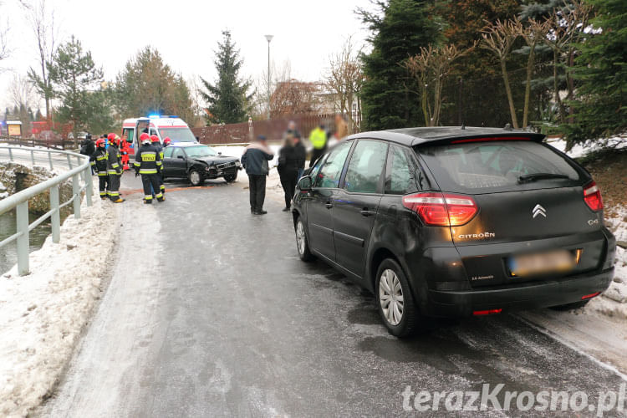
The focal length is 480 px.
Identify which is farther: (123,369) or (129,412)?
(123,369)

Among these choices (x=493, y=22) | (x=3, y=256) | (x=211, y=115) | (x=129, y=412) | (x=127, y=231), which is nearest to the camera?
(x=129, y=412)

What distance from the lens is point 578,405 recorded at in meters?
2.94

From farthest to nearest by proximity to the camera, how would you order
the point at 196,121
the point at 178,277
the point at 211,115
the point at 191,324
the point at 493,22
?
the point at 196,121 > the point at 211,115 > the point at 493,22 > the point at 178,277 > the point at 191,324

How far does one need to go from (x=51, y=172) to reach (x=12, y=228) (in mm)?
4227

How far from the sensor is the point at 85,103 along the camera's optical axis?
145 ft

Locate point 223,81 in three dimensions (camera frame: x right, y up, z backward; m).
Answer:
(-8.45, 11.98, -45.28)

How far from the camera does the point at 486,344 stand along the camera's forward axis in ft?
12.5

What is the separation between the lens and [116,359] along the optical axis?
12.5ft

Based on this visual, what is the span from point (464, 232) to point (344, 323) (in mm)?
1557

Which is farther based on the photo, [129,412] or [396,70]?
[396,70]

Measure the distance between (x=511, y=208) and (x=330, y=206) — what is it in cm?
210

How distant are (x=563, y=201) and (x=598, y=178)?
4508 mm

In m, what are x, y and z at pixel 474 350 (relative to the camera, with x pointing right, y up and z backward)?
(1.25, -1.10, -3.73)

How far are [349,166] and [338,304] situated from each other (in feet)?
4.69

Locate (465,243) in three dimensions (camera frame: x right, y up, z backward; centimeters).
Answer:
(107, -25, -341)

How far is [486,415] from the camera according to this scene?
2883 mm

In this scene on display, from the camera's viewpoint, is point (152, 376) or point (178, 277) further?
point (178, 277)

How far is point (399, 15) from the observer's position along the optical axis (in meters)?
15.9

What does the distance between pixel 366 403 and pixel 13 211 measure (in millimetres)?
27824

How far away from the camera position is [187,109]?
54094 mm

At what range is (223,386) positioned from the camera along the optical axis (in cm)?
333

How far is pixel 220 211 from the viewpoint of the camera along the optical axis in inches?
448
